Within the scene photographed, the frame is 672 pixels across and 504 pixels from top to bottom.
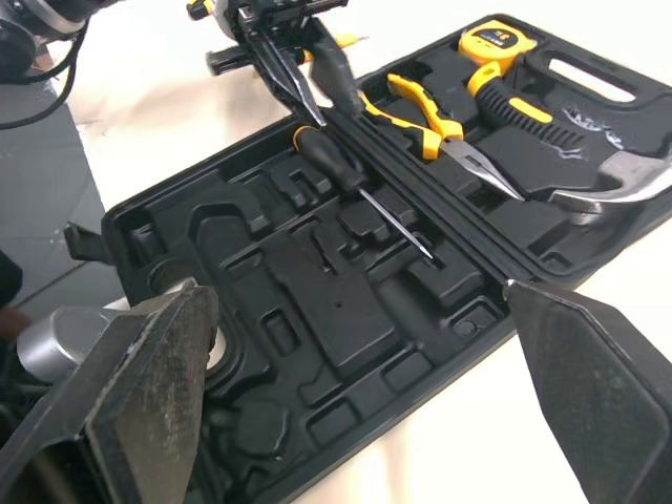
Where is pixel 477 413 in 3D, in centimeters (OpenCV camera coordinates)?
(7.4, 8.4, 21.1)

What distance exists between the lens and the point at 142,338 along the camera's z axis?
0.067 metres

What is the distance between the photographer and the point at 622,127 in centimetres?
27.9

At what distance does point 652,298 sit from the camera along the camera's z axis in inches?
9.10

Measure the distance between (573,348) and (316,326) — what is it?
170mm

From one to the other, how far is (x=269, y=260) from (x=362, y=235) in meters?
0.062

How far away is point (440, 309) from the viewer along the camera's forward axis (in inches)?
9.18

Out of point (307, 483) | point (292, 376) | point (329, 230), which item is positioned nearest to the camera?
point (307, 483)

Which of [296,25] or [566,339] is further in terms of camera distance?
[296,25]

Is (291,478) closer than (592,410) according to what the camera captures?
No

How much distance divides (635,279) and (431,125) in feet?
0.546

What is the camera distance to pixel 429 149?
0.960 ft

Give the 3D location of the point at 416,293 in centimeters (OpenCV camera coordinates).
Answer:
(4.8, 2.5, 24.2)

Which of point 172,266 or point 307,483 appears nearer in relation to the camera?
point 307,483

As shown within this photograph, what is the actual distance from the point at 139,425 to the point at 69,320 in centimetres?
39.7

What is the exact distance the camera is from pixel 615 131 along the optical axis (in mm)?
277

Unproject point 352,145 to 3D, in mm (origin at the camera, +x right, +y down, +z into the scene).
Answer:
(13, -78, 305)

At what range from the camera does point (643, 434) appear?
0.058 meters

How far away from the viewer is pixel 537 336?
87 millimetres

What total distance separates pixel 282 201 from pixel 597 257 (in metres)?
0.201

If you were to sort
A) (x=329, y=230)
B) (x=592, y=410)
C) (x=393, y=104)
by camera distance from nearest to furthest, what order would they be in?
1. (x=592, y=410)
2. (x=329, y=230)
3. (x=393, y=104)

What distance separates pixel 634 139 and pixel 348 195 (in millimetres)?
195

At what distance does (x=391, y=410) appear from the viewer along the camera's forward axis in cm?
19.5
